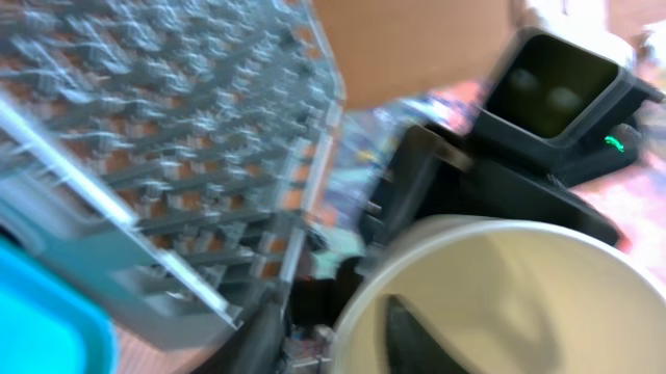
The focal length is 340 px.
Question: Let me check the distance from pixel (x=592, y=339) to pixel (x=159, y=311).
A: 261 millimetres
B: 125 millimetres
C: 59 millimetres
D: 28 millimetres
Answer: A: 261 millimetres

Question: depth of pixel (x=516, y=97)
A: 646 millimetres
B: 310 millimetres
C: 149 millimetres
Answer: C: 149 millimetres

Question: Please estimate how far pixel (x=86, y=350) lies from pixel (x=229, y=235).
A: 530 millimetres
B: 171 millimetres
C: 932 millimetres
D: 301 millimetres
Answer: B: 171 millimetres

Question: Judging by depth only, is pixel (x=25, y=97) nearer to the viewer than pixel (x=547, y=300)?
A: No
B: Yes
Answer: A: No

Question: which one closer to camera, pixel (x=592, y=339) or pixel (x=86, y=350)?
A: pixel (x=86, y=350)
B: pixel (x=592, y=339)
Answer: B: pixel (x=592, y=339)

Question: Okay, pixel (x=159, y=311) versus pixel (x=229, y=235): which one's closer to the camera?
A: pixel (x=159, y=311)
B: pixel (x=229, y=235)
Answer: A: pixel (x=159, y=311)

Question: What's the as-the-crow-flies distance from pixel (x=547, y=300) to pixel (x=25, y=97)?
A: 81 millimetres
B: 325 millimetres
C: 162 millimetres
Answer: B: 325 millimetres

